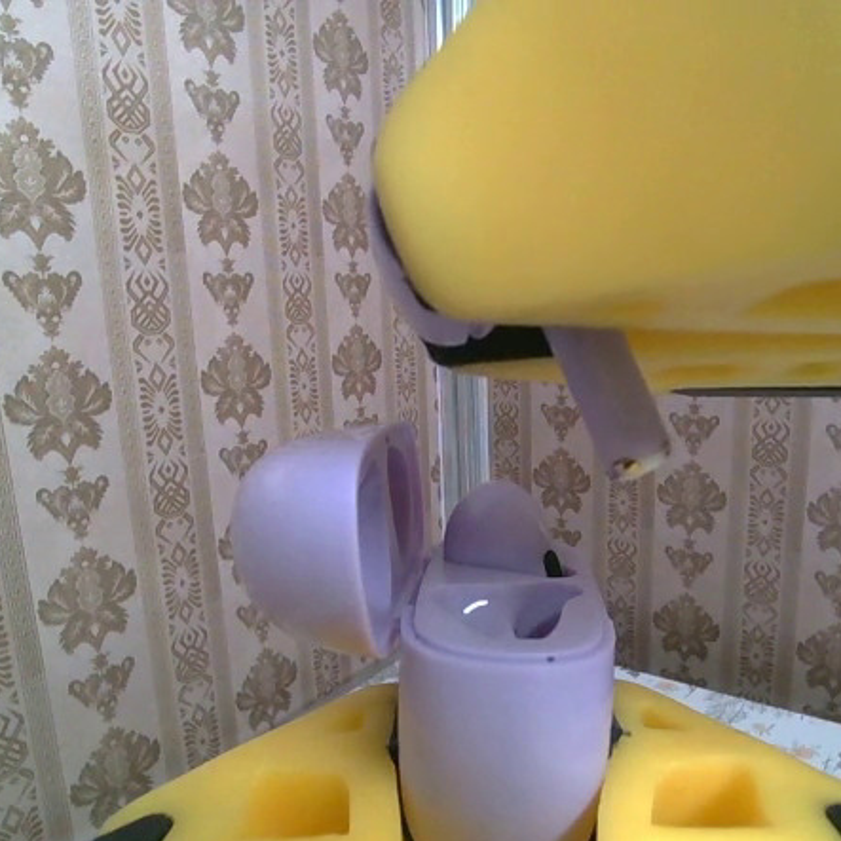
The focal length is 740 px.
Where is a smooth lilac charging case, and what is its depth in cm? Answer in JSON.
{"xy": [507, 644], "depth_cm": 6.9}
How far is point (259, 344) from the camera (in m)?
0.61
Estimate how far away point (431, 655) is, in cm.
6.9
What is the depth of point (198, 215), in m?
0.55
